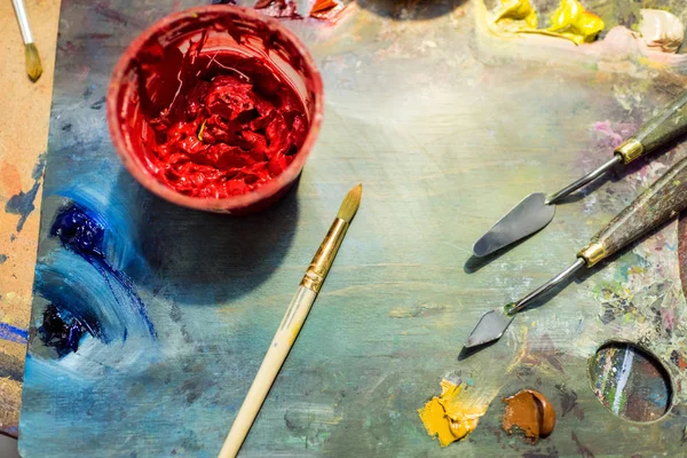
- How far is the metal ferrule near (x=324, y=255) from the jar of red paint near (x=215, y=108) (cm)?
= 8.0
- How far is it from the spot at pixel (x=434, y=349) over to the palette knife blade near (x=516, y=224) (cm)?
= 6.6
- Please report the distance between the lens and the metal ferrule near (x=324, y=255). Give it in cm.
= 36.5
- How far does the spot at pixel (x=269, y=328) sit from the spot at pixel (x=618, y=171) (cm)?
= 17.4
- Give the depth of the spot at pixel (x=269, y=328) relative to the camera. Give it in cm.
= 36.9
